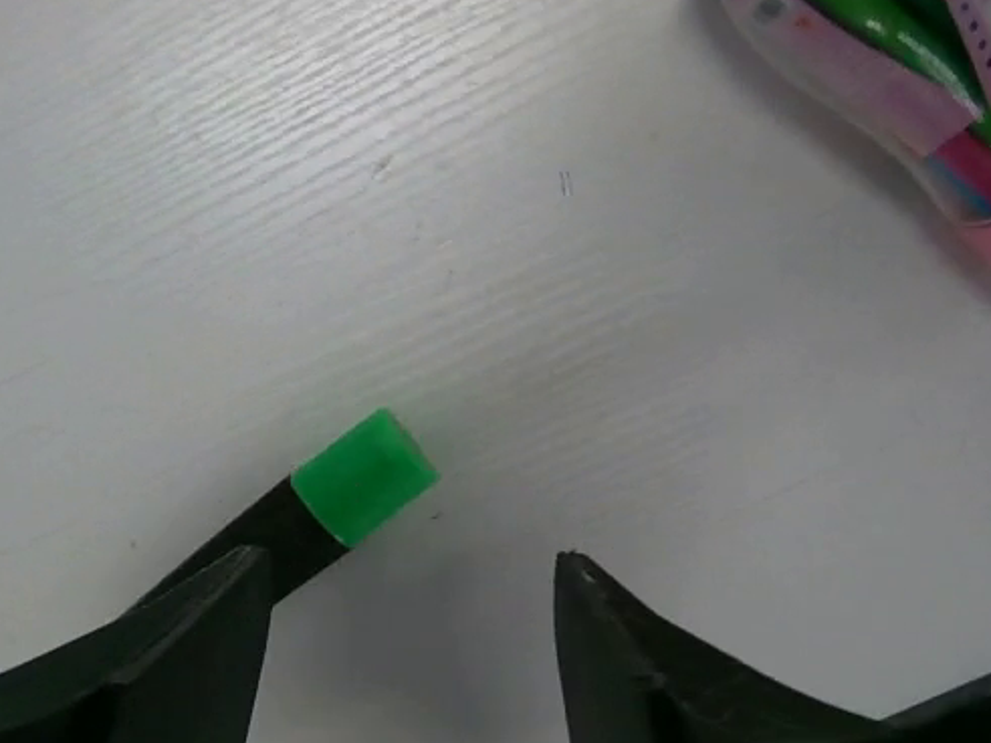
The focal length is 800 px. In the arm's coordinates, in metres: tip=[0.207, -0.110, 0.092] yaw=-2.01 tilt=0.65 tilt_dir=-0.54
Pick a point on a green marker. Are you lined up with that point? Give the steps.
Green marker: pixel (362, 477)
Where the gripper would land if lowered vertically: (399, 479)
Offset right in the image ≈ -0.010 m
Offset up in the image ≈ 0.001 m
Image right, in the arm's axes = (cos(yaw), sin(yaw)) = (cos(-2.01), sin(-2.01)) = (-0.425, -0.905)
Image up, in the arm's axes = (-sin(yaw), cos(yaw)) = (0.905, -0.425)
Move = offset right × image right + offset up × image up = -0.010 × (-0.425, -0.905) + 0.001 × (0.905, -0.425) = (0.005, 0.009) m
Target = tip + move = (0.207, -0.110) + (0.005, 0.009) = (0.212, -0.101) m
Length of the move = √(0.005² + 0.009²) = 0.010 m
Lined up (within 0.02 m)? 0.010 < 0.02, so yes
